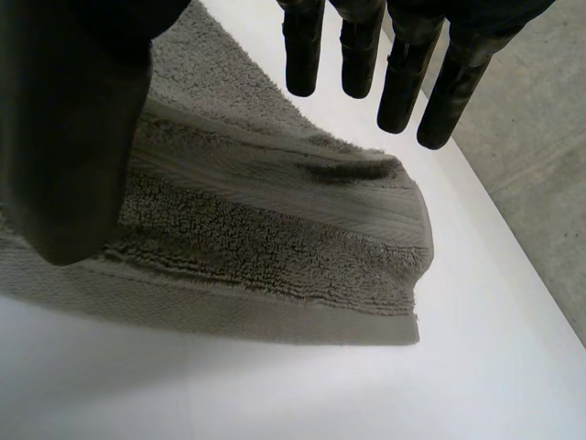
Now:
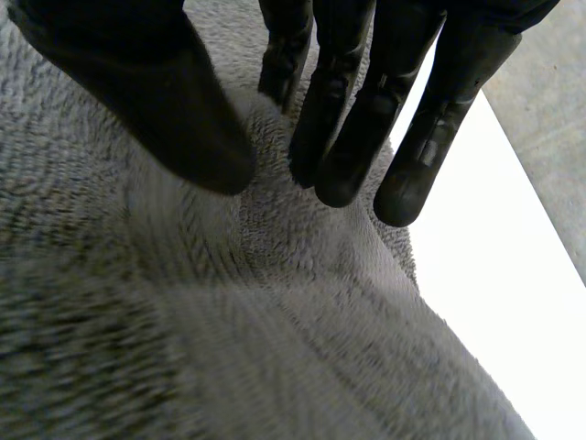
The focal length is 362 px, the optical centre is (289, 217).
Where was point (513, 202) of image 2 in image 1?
[491, 237]
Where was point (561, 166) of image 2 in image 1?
[528, 203]
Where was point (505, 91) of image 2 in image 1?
[473, 140]
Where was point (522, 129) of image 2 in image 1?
[491, 172]
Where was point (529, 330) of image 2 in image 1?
[519, 349]
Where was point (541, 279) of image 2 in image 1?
[523, 304]
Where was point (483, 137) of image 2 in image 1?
[460, 181]
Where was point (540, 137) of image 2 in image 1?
[507, 179]
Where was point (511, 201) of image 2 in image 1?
[489, 236]
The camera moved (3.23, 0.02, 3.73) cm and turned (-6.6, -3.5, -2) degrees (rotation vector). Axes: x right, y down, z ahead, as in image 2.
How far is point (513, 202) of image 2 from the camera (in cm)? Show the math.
In image 1: (491, 237)
Lens distortion: small
Corrected for the turn = (491, 237) rotated by (6.6, 3.5, 2) degrees = (521, 203)
Parallax in x = 521 - 513 = 8 px, too small to triangulate
Estimated depth ≈ 39.7 cm
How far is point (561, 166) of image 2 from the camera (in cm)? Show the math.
In image 1: (528, 203)
Lens distortion: small
Corrected for the turn = (528, 203) rotated by (6.6, 3.5, 2) degrees = (565, 169)
Parallax in x = 565 - 561 = 4 px, too small to triangulate
Estimated depth ≈ 46.2 cm
